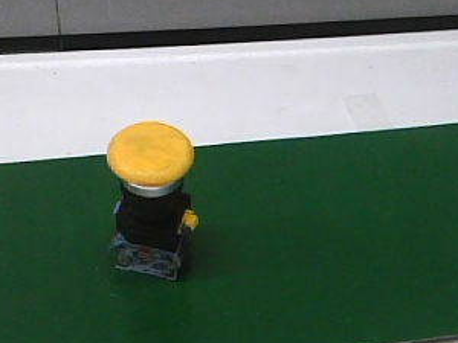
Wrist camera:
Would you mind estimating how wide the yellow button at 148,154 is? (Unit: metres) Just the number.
0.036
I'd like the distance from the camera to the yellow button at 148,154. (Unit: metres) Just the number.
0.318
